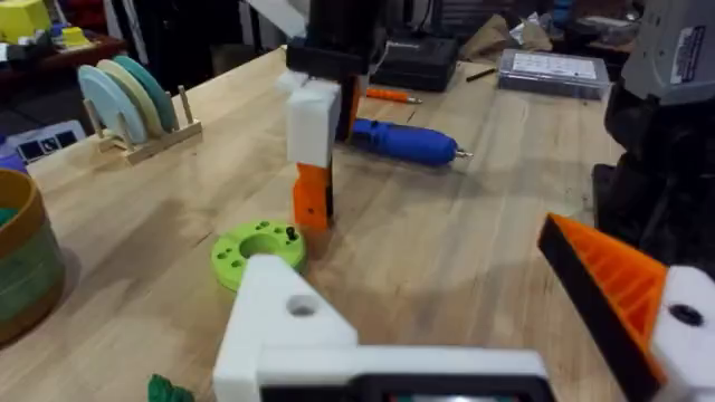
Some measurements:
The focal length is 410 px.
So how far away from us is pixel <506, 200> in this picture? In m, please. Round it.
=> 0.49 metres
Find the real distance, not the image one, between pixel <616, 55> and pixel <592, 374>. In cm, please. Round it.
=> 124 centimetres
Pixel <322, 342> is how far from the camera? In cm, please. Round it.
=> 12 centimetres
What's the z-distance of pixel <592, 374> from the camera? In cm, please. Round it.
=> 31 centimetres
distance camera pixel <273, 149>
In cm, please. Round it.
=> 59 centimetres
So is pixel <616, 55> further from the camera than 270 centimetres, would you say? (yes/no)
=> No
